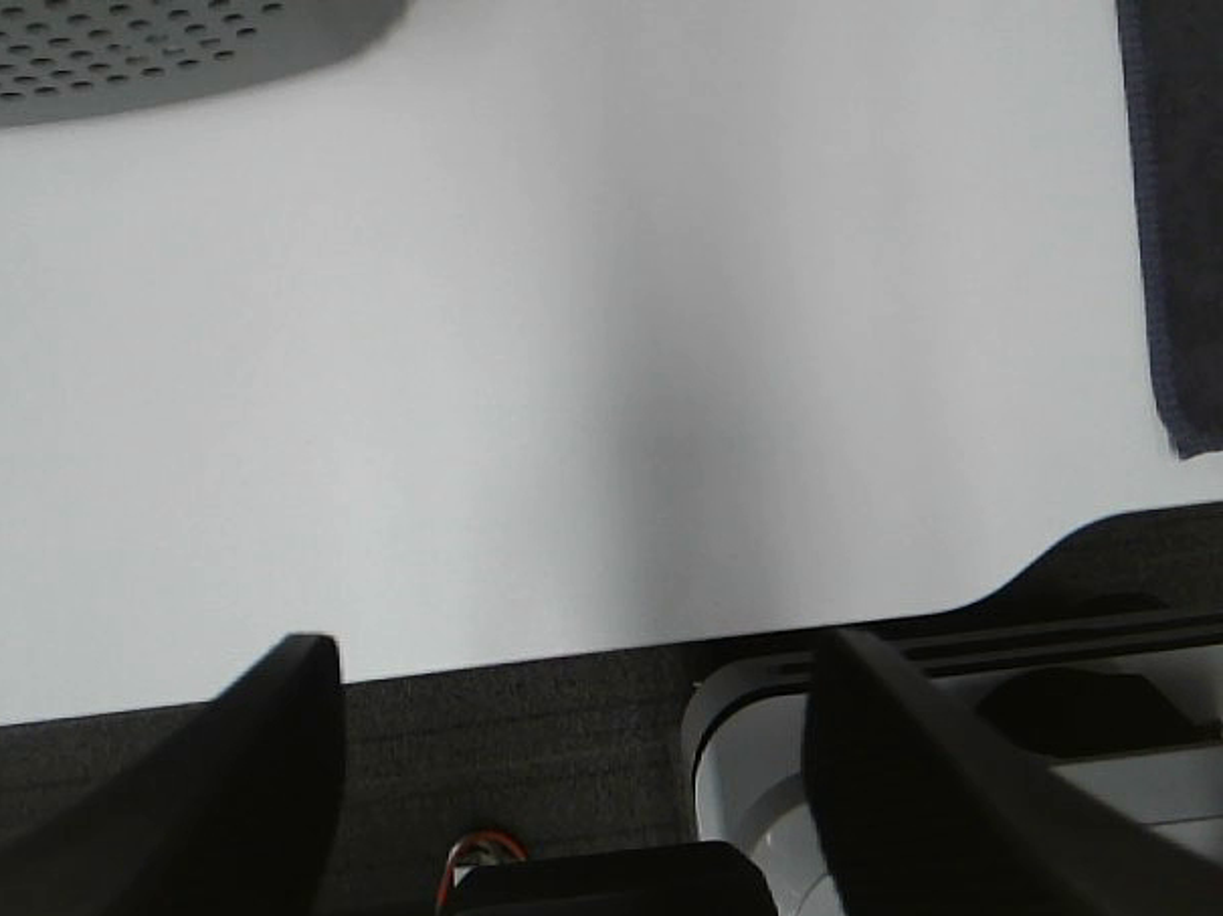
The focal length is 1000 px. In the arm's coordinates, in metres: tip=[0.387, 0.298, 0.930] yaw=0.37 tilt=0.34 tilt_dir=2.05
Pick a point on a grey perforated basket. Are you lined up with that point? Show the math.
Grey perforated basket: pixel (13, 61)
Spot straight below the gripper: (582, 525)
Offset right in the image ~ -0.148 m
Offset up in the image ~ 0.123 m
Image right, in the arm's axes = (cos(yaw), sin(yaw)) = (cos(0.37), sin(0.37)) = (0.932, 0.362)
Image up, in the arm's axes = (-sin(yaw), cos(yaw)) = (-0.362, 0.932)
Move = offset right * image right + offset up * image up = -0.148 * (0.932, 0.362) + 0.123 * (-0.362, 0.932) = (-0.182, 0.061) m
New position = tip + move = (0.387, 0.298) + (-0.182, 0.061) = (0.205, 0.359) m
Length of the move = sqrt((-0.182)**2 + 0.061**2) = 0.192 m
Lined up (within 0.02 m)? 0.192 >= 0.02, so no
